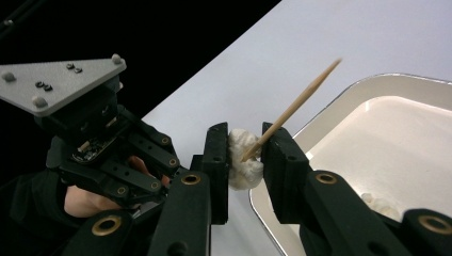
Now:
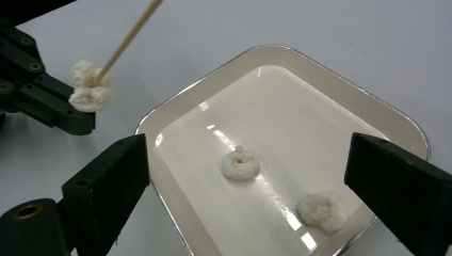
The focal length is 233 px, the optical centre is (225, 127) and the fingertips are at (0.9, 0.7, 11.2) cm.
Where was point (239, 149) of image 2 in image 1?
[367, 197]
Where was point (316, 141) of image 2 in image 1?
out of view
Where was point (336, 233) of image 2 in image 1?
out of view
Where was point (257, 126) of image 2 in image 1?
[382, 167]
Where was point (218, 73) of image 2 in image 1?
[320, 117]
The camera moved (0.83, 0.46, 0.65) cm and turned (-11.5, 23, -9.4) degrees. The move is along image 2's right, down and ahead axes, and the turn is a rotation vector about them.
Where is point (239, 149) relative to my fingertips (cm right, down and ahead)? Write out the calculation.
Same point in image 1: (367, 197)
Lens distortion: small, but the parallax is too slight for a reliable depth
Depth by eye ≈ 15.5 cm
Right of the camera = (x - centre x) × depth / focal length = (239 - 225) × 15.5 / 233 = 0.9 cm
Down from the camera = (y - centre y) × depth / focal length = (149 - 127) × 15.5 / 233 = 1.5 cm
Offset = (right, down, depth) - fingertips = (0.9, 1.5, 15.5) - (0.9, 0.7, 11.2) = (0.0, 0.8, 4.3) cm
If I closed now, would that point be between the fingertips? no
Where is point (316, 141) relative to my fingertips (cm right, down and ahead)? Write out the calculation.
Same point in image 1: out of view, so can't triangulate
Depth by eye ≈ 16.1 cm
Right of the camera = (x - centre x) × depth / focal length = (316 - 225) × 16.1 / 233 = 6.3 cm
Down from the camera = (y - centre y) × depth / focal length = (141 - 127) × 16.1 / 233 = 1.0 cm
Offset = (right, down, depth) - fingertips = (6.3, 1.0, 16.1) - (0.9, 0.7, 11.2) = (5.4, 0.3, 4.9) cm
If I closed now, would that point be between the fingertips? no
